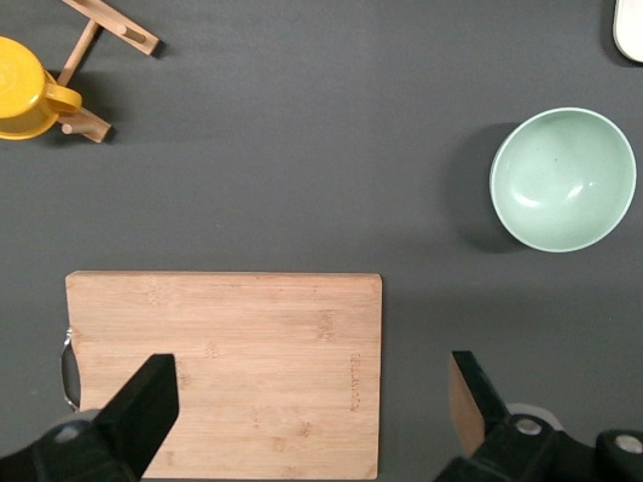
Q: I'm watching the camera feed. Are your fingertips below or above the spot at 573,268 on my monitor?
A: below
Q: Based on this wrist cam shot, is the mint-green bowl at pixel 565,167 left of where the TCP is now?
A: no
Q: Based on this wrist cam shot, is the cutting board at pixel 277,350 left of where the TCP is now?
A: yes
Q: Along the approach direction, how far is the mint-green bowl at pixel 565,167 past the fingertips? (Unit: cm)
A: 31.2 cm
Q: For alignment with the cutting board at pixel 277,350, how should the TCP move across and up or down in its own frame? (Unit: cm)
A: 6.2 cm to the left; 12.1 cm down
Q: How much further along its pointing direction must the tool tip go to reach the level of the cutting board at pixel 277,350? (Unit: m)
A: 0.324 m
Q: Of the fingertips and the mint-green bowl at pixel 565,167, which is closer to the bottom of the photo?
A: the fingertips
